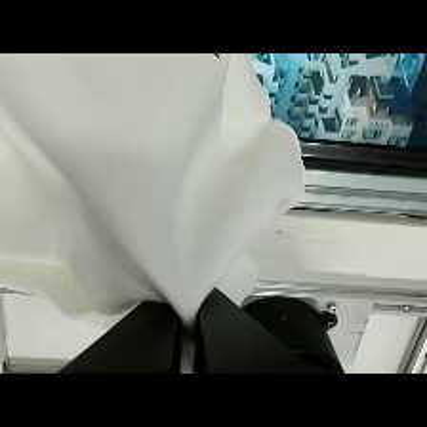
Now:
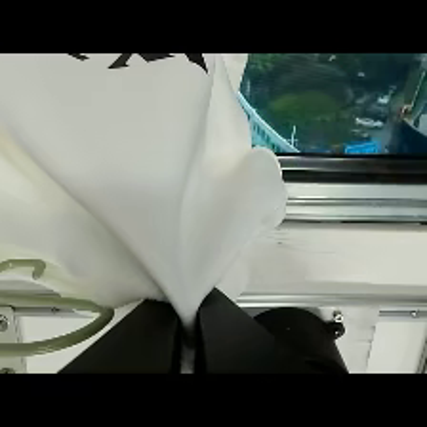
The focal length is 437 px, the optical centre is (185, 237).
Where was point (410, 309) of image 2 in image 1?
[403, 304]
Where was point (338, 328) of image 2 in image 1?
[331, 320]
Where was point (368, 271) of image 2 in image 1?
[367, 264]
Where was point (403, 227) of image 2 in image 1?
[406, 221]
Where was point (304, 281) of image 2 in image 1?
[301, 271]
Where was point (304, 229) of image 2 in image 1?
[306, 218]
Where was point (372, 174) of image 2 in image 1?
[382, 165]
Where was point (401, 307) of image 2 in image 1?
[395, 301]
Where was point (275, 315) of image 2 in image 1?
[269, 304]
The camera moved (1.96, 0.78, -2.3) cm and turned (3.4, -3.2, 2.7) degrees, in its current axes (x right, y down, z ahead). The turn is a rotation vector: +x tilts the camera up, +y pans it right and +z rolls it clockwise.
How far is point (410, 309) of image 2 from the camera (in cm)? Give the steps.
In image 1: (403, 304)
Lens distortion: small
With the camera's turn undone = (403, 304) rotated by (-3.4, 3.2, -2.7) degrees = (441, 322)
Shift in x = 441 - 410 = 31 px
Pixels from centre = 441 - 185 = 256 px
Depth = (focal length * move right - pixels from centre * move ahead) / shift = (437 * 1.96 - 256 * (-2.3)) / 31 = (856.52 - (-588.8)) / 31 = 1445.32 / 31 = 46.6 cm
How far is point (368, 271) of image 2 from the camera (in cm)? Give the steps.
In image 1: (367, 264)
Lens distortion: small
With the camera's turn undone = (367, 264) rotated by (-3.4, 3.2, -2.7) degrees = (399, 282)
Shift in x = 399 - 368 = 31 px
Pixels from centre = 399 - 185 = 214 px
Depth = (focal length * move right - pixels from centre * move ahead) / shift = (437 * 1.96 - 214 * (-2.3)) / 31 = (856.52 - (-492.2)) / 31 = 1348.72 / 31 = 43.5 cm
